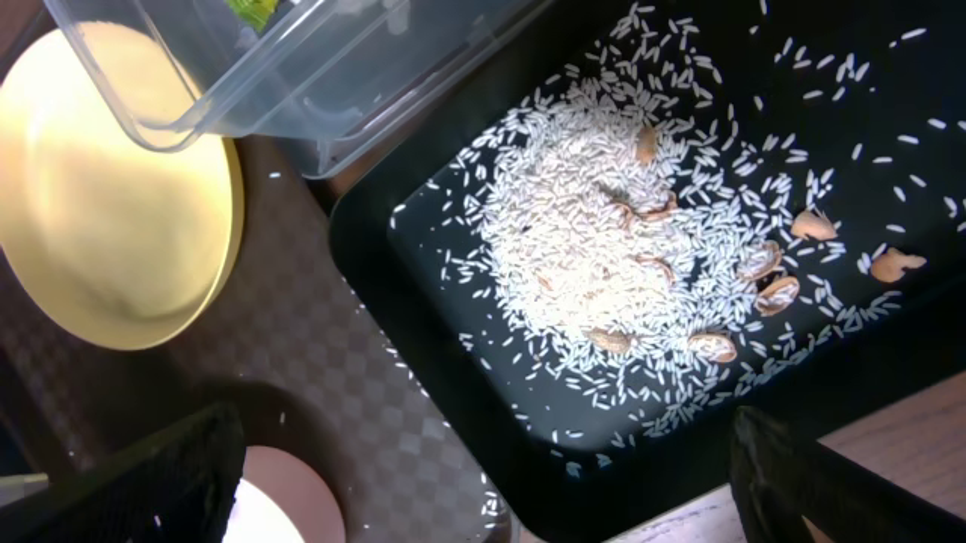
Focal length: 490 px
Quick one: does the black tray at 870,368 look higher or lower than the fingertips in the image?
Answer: Higher
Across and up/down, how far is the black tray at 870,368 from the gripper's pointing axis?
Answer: Right 5.9in; down 1.6in
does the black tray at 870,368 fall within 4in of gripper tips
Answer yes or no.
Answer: No
